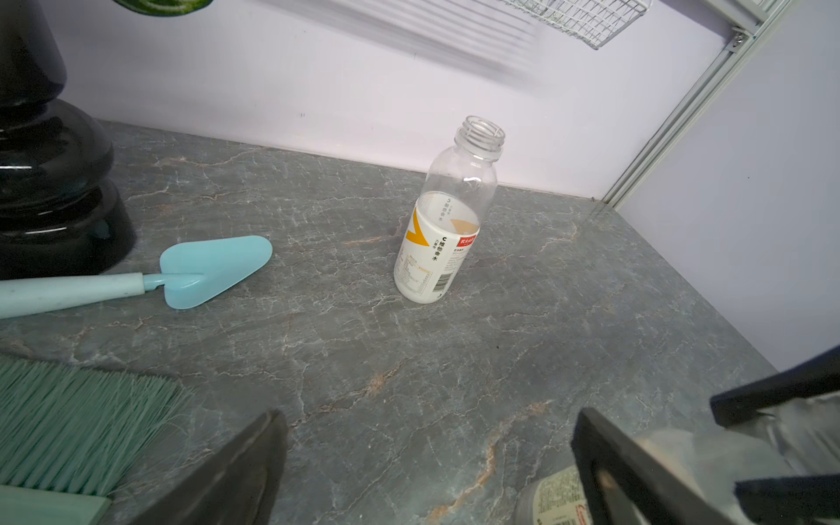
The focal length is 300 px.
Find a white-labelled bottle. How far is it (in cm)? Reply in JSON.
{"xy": [459, 188], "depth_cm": 25.0}
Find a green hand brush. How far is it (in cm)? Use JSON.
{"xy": [80, 418], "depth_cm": 18.1}
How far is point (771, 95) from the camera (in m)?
0.56
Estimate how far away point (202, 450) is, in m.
0.20
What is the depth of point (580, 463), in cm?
8.5
